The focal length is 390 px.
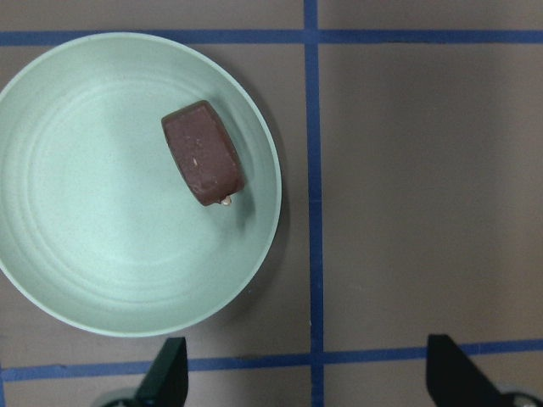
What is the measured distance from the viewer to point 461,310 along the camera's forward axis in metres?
0.307

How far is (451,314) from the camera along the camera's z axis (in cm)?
30.7

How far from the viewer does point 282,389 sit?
0.304 meters

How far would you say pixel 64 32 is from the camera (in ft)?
0.883

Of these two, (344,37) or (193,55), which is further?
(344,37)

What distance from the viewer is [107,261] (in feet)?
0.926

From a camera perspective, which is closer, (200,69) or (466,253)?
(200,69)

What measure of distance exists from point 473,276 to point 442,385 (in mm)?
199

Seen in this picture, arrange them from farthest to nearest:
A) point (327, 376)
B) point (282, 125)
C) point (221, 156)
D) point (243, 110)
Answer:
point (327, 376), point (282, 125), point (243, 110), point (221, 156)

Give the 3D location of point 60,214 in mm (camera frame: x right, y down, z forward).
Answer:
(-151, 8, 276)

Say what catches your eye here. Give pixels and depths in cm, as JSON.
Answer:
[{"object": "plate", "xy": [85, 246], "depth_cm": 28.0}, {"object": "dark reddish-brown bun", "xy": [204, 153], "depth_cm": 23.9}]

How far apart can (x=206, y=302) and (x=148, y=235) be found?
6.4 centimetres

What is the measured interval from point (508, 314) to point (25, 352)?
0.371m

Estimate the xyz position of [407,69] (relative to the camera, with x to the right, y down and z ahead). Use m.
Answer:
(0.097, -0.097, 0.287)

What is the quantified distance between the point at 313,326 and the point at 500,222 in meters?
0.165

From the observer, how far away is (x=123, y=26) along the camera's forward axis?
0.271 meters

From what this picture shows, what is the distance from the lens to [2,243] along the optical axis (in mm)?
257

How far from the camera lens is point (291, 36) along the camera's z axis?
27.9 centimetres
